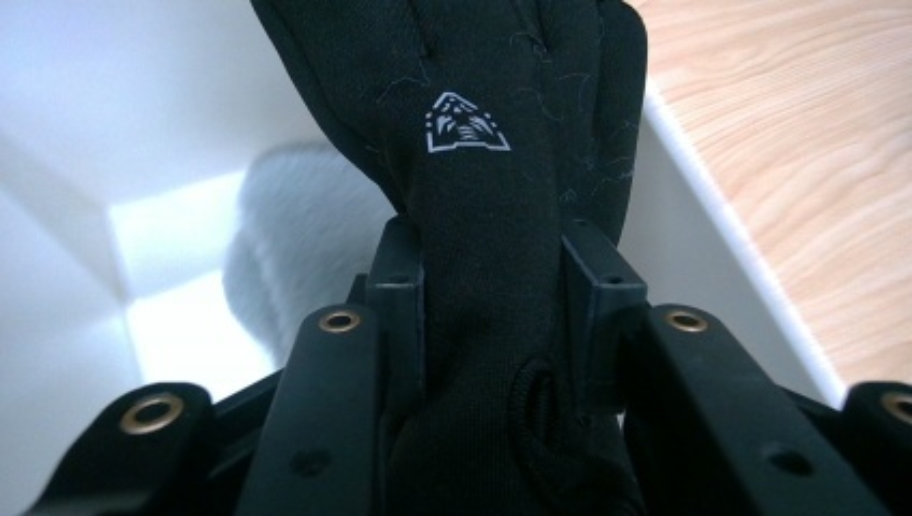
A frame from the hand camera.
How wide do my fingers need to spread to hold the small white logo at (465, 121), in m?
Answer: Something like 0.014m.
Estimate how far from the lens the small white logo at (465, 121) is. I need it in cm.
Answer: That's 9.7cm.
